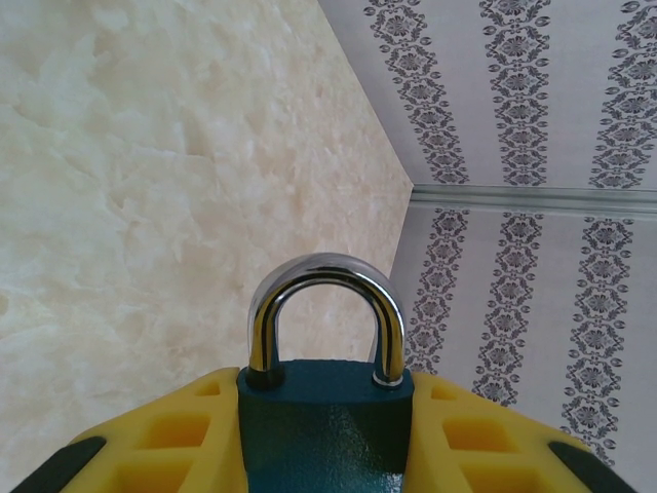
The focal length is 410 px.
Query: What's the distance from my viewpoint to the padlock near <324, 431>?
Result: approx. 7.8 centimeters
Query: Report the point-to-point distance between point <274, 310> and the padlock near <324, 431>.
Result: approx. 2.6 centimeters
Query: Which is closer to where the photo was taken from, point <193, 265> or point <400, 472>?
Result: point <400, 472>
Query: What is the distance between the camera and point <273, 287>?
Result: approx. 8.2 centimeters
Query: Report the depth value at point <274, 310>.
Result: approx. 8.3 centimeters
